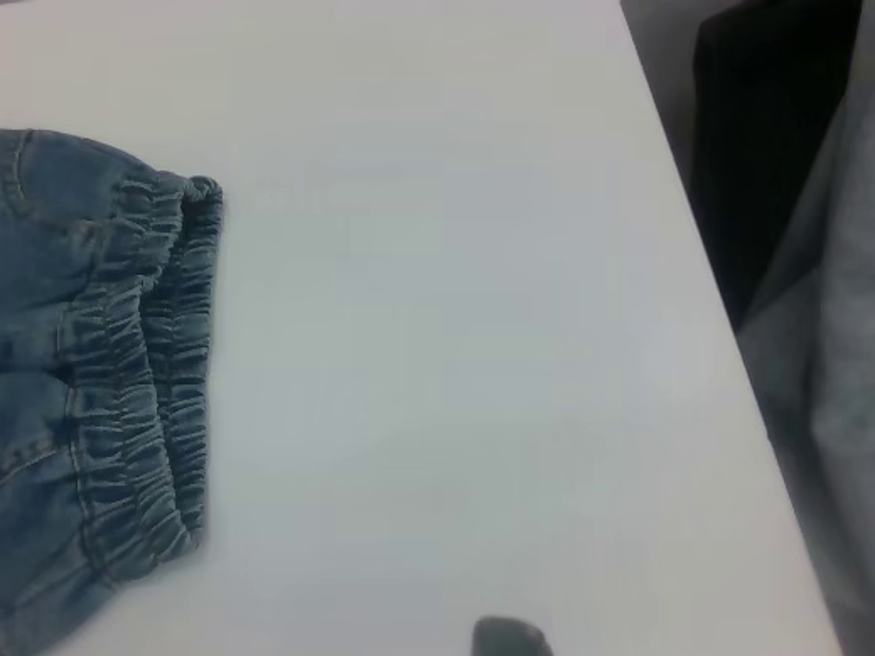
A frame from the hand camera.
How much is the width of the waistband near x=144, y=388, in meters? 0.065 meters
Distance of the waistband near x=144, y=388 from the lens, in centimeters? 49.6 centimeters
